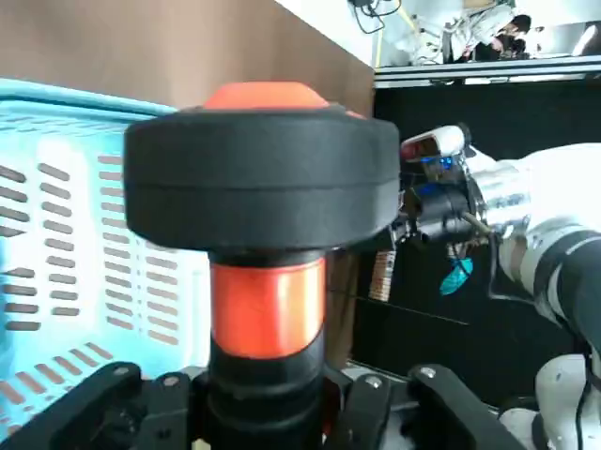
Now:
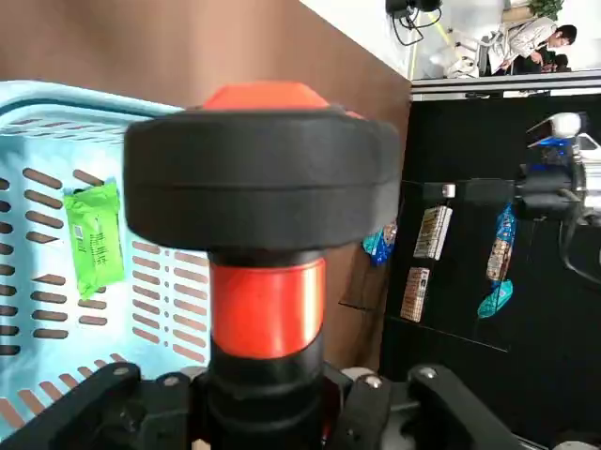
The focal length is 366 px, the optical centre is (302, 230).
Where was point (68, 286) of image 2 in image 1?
[37, 278]
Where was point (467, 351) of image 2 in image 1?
[432, 327]
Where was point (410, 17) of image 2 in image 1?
[372, 5]
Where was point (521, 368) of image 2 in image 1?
[481, 340]
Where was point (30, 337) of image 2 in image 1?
[3, 330]
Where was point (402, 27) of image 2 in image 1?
[364, 15]
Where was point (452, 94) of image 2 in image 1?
[416, 81]
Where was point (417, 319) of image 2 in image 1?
[385, 298]
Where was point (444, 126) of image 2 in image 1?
[407, 112]
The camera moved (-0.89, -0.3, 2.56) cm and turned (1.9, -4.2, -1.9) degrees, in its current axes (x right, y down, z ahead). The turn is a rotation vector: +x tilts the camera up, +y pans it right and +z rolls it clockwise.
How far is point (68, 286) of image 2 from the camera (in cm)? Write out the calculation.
In image 1: (37, 278)
Lens distortion: small
Corrected for the turn = (37, 278) rotated by (-1.9, 4.2, 1.9) degrees = (73, 280)
Disparity in y = 280 − 286 = -6 px, too small to triangulate
Depth by eye ≈ 41.9 cm
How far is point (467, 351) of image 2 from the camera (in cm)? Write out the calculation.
In image 1: (432, 327)
Lens distortion: small
Corrected for the turn = (432, 327) rotated by (-1.9, 4.2, 1.9) degrees = (461, 348)
Disparity in x = 461 − 467 = -6 px, too small to triangulate
Depth by eye ≈ 122.8 cm
